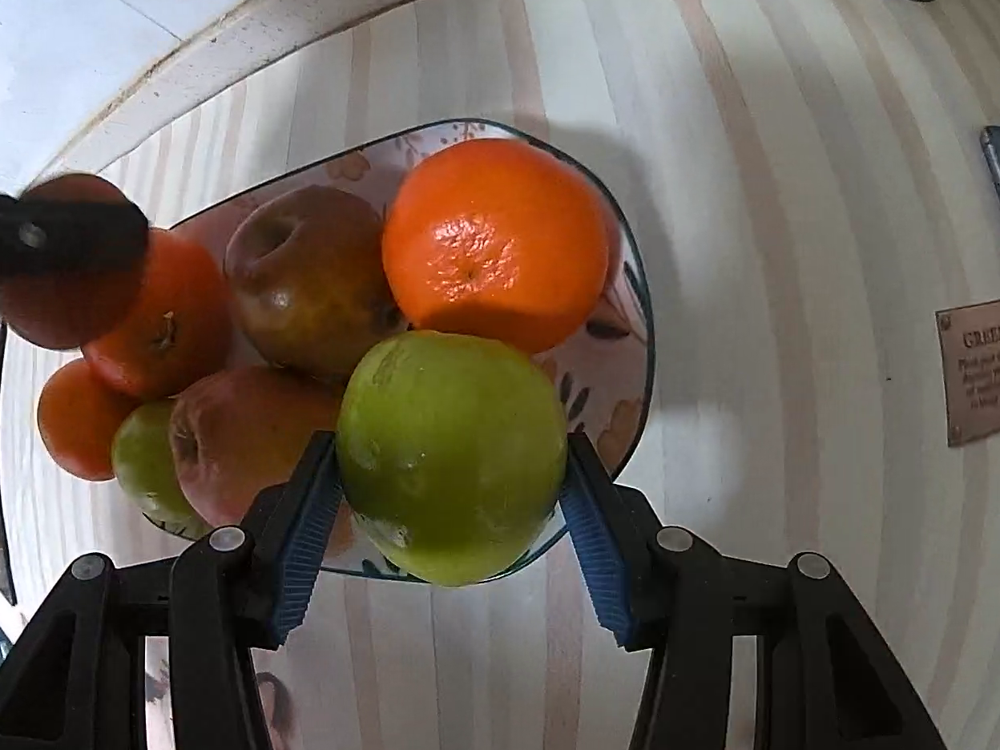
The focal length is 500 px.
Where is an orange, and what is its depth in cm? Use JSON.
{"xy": [493, 243], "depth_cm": 11.8}
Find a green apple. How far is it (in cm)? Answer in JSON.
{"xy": [449, 431], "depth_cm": 8.8}
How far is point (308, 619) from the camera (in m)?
0.186
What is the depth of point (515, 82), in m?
0.195
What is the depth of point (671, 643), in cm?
5.0
